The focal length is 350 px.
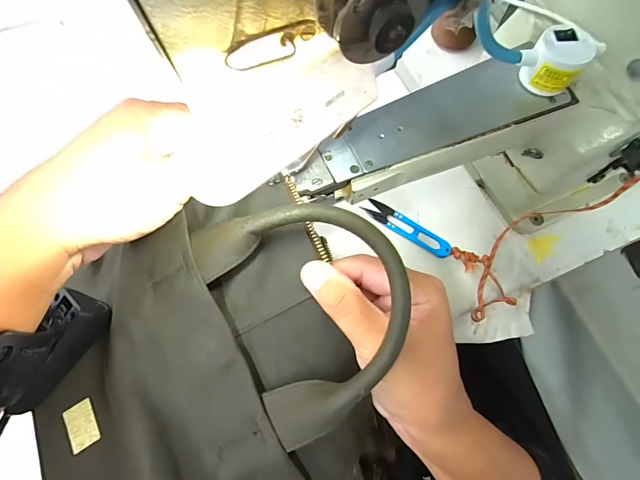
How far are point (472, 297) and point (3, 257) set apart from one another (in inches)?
13.64

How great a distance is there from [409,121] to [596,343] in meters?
0.527

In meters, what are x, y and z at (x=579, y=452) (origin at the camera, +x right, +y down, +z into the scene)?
(0.507, 0.417, 0.678)

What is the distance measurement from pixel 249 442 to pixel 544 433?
382 mm

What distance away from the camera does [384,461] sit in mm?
274

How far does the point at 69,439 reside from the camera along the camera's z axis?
21.1 cm

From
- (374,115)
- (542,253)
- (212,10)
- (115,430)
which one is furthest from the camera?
(542,253)

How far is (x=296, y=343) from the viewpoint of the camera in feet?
0.700

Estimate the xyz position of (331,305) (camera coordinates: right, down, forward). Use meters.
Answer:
(0.007, 0.037, 0.194)

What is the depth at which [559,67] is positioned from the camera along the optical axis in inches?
9.21

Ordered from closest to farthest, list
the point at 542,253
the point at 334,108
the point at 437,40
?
the point at 334,108, the point at 542,253, the point at 437,40

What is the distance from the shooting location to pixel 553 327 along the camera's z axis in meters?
0.622

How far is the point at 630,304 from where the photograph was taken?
1.835ft

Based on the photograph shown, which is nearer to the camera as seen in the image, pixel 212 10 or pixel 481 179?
pixel 212 10

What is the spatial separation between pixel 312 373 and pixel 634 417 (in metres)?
0.605

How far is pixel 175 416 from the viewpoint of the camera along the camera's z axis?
208mm

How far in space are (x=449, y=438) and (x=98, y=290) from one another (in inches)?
9.67

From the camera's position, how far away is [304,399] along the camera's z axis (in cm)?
19.2

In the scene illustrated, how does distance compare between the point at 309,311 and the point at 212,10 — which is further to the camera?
the point at 309,311

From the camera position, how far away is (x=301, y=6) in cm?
10.4

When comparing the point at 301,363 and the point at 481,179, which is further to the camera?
the point at 481,179

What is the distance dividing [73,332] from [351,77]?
215mm

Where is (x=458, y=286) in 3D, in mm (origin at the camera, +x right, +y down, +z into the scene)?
(138, 46, 345)
